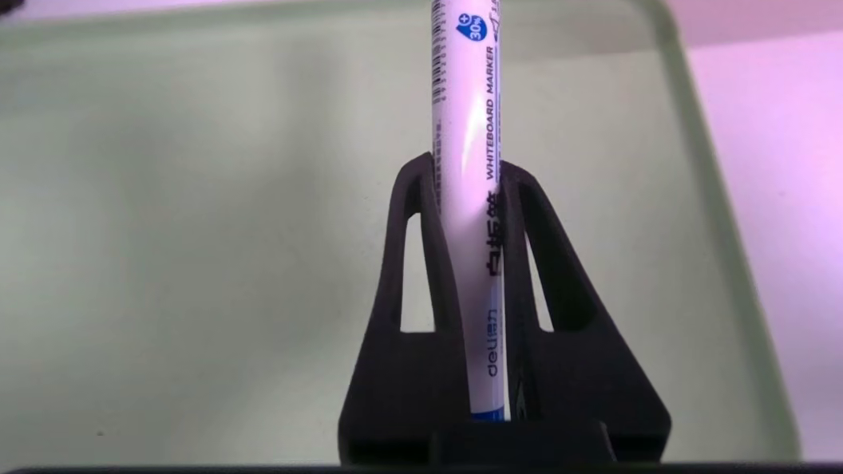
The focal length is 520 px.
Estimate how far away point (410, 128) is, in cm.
24.9
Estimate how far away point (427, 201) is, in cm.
11.3
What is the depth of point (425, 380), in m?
0.072
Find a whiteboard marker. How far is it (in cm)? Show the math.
Pixel: (466, 163)
Edges: (436, 182), (499, 180)
Size in pixels = sqrt((499 - 436)^2 + (182 - 180)^2) = 63 px
True size: about 1.4 cm
Distance = focal length * true size / size in pixels = 520 * 1.4 / 63 = 11.6 cm
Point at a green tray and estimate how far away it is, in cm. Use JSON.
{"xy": [156, 219], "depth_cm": 22.5}
